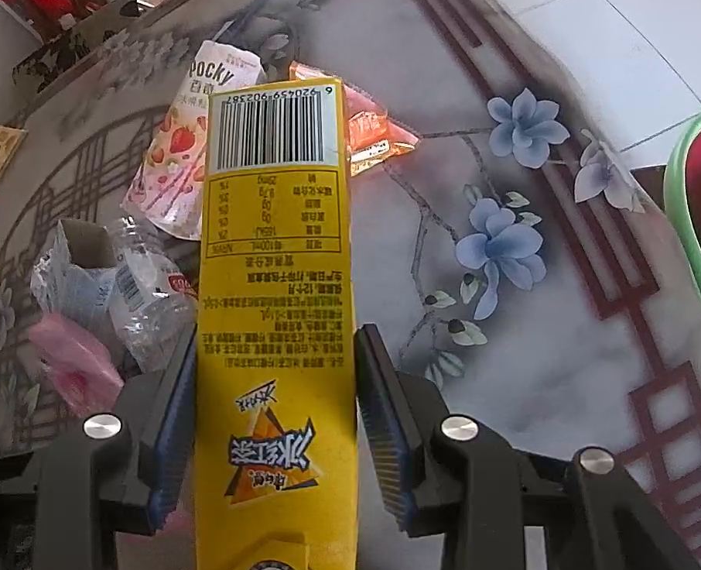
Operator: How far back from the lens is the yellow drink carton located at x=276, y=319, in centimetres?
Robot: 10.4 centimeters
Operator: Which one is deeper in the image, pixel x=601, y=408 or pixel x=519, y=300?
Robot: pixel x=519, y=300
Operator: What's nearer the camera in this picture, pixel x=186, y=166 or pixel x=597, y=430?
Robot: pixel x=597, y=430
